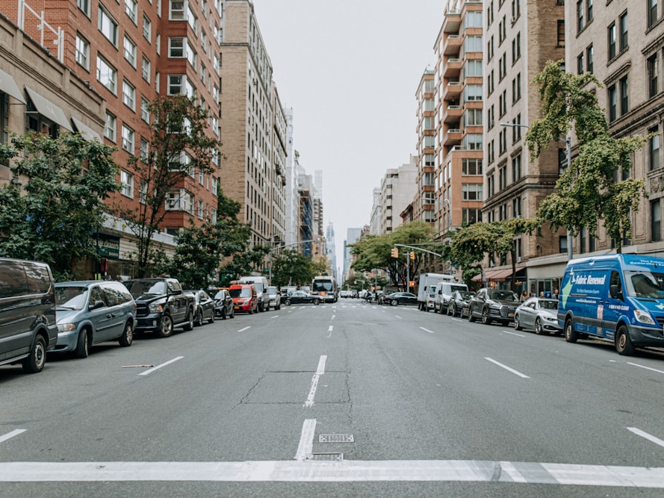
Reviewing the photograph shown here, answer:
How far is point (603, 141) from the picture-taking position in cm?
2268

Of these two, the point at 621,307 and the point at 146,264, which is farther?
the point at 146,264

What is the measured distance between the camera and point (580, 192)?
22913 mm

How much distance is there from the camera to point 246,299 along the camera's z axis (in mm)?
37783

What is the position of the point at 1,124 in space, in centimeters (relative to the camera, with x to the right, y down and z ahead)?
(-1106, -417, 2011)

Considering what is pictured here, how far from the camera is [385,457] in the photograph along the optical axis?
5667 millimetres

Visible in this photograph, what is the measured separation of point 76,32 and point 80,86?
275 centimetres

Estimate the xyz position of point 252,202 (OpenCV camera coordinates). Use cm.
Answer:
(-957, -554, 7213)

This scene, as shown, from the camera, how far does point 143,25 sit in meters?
37.1

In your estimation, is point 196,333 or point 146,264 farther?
point 146,264

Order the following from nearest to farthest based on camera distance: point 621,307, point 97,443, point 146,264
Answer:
point 97,443 → point 621,307 → point 146,264

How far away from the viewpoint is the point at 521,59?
4815 centimetres

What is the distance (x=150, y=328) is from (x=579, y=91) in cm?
1825

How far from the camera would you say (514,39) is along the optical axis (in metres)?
50.4

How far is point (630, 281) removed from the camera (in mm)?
16500

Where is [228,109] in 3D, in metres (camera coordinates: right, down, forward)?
(-11.55, -15.64, 67.50)

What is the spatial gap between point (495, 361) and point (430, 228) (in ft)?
204

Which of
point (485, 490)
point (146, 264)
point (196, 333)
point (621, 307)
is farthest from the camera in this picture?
point (146, 264)

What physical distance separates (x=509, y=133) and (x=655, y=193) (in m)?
24.3

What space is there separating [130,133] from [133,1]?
8057mm

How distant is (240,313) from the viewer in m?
38.6

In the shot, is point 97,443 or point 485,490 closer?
point 485,490

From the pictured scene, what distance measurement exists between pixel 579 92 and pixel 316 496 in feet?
74.8
